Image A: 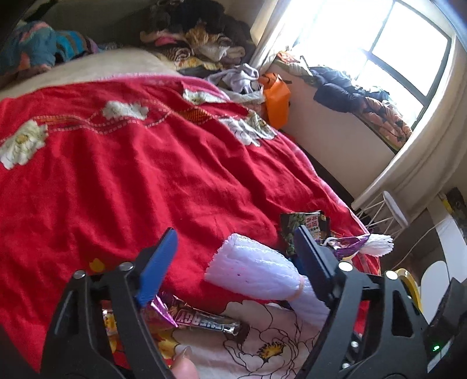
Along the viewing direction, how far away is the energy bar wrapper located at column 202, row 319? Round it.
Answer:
11 centimetres
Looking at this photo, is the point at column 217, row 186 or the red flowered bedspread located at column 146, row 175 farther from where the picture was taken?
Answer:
The point at column 217, row 186
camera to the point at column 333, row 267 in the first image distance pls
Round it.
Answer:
7 centimetres
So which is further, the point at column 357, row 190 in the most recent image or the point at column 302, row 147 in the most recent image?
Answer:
The point at column 302, row 147 in the most recent image
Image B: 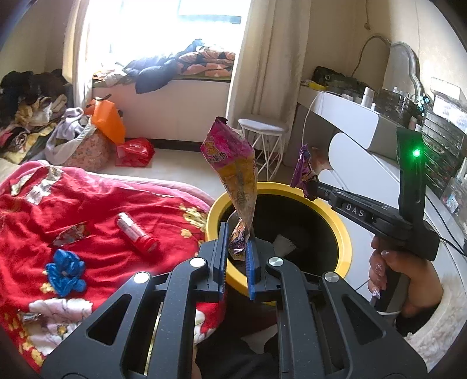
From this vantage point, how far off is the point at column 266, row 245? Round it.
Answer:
9 centimetres
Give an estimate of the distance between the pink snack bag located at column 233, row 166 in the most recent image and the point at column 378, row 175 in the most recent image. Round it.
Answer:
57 centimetres
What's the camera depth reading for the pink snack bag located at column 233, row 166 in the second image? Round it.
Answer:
9 centimetres
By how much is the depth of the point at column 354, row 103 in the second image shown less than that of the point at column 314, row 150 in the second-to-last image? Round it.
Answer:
93 centimetres
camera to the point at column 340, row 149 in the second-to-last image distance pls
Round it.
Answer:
129 centimetres
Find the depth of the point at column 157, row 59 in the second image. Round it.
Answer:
111 centimetres
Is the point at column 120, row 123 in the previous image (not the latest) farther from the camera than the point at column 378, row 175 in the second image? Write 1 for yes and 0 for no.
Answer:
0
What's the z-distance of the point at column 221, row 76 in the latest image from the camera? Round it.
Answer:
119 centimetres
